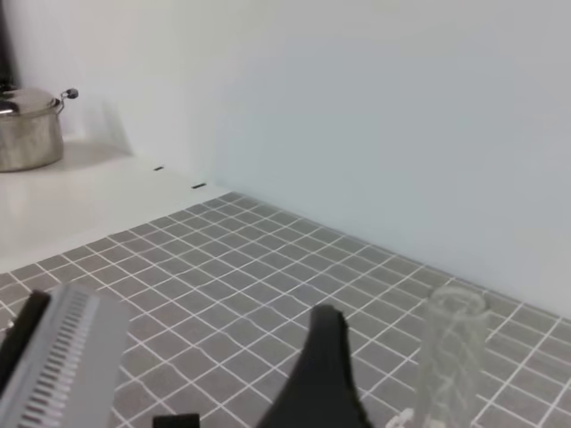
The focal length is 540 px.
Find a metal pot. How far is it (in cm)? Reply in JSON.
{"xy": [30, 133], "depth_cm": 119.9}
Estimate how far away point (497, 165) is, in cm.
68.6
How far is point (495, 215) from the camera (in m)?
0.710
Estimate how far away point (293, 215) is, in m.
0.963
